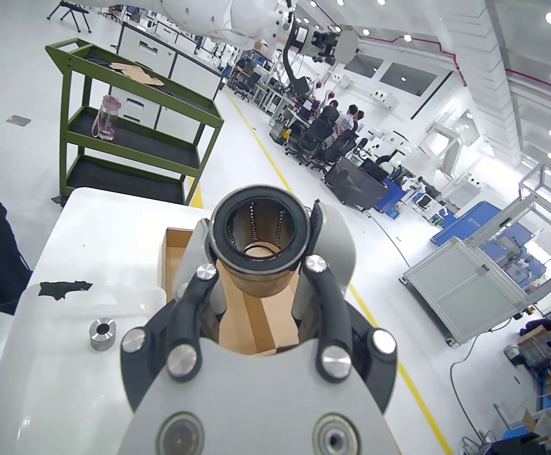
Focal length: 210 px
more distant: the spot at (124, 113) or the spot at (400, 236): spot at (400, 236)
the spot at (335, 119) depth (feet): 12.1
the spot at (374, 203) depth (from camera) (feet): 11.9
closest between the spot at (471, 330) and the spot at (430, 406): spot at (430, 406)
